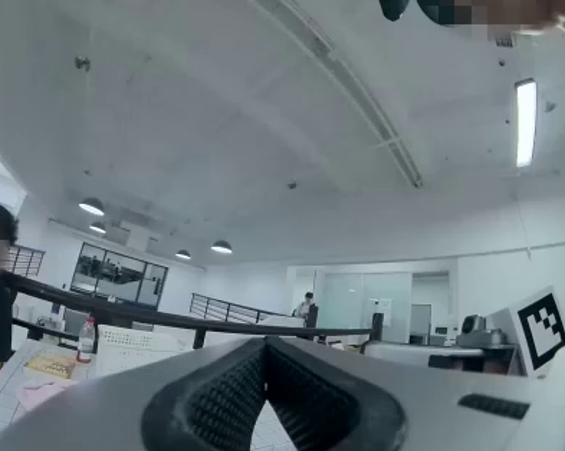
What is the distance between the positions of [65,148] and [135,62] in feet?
10.090

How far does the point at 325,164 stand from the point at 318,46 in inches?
80.85

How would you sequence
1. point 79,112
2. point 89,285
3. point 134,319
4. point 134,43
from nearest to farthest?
1. point 134,319
2. point 134,43
3. point 79,112
4. point 89,285

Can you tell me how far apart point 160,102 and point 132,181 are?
2685mm

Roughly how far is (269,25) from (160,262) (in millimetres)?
6166

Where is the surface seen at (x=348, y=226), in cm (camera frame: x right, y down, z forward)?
(130.1, 1.4, 421.4)

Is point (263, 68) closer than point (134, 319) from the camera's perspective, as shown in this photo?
No

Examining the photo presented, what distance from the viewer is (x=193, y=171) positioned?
404.7 cm

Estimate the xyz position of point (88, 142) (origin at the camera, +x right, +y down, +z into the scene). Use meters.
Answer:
(-3.758, -1.651, 3.124)

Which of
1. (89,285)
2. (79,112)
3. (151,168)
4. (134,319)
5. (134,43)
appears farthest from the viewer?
(89,285)

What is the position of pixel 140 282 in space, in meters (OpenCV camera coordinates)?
(-4.086, 1.671, 5.379)

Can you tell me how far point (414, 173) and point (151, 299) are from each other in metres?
6.892

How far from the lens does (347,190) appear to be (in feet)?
13.853

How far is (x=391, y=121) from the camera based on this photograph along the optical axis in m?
2.342

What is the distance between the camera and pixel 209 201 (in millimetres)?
5088

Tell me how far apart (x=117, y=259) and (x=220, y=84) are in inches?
225.67

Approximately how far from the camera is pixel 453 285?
12.670ft

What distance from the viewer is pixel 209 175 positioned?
164.29 inches

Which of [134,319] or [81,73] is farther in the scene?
[81,73]

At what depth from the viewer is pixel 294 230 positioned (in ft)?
16.198

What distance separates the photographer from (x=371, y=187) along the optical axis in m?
4.017

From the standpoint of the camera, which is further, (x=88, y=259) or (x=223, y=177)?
(x=88, y=259)

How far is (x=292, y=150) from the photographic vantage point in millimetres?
3348
